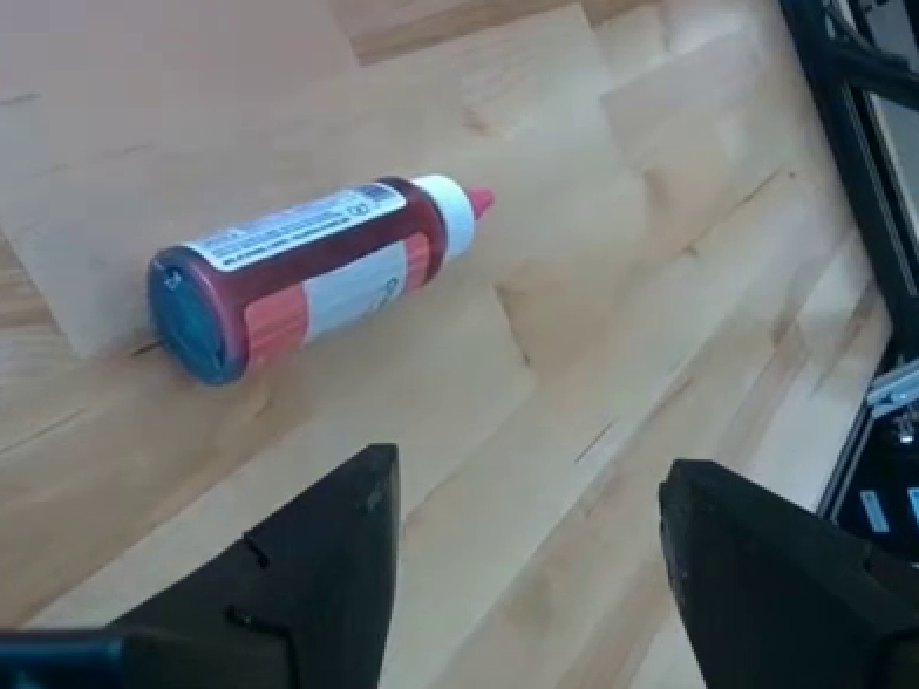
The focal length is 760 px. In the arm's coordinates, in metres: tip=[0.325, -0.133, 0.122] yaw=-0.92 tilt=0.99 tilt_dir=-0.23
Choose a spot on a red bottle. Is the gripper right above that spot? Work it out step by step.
Red bottle: at (308, 273)
Spot straight below the gripper: (151, 493)
Gap right in the picture ~ 0.018 m
Gap up in the picture ~ 0.053 m
Picture right, in the arm's axes = (cos(yaw), sin(yaw)) = (cos(-0.92), sin(-0.92)) = (0.606, -0.796)
Picture up, in the arm's axes = (-sin(yaw), cos(yaw)) = (0.796, 0.606)
Move = gap right * picture right + gap up * picture up = 0.018 * (0.606, -0.796) + 0.053 * (0.796, 0.606) = (0.053, 0.018) m
Goal = tip + move = (0.325, -0.133) + (0.053, 0.018) = (0.378, -0.115) m
Length of the move = sqrt(0.053**2 + 0.018**2) = 0.056 m
Lined up (within 0.02 m)? 0.056 >= 0.02, so no
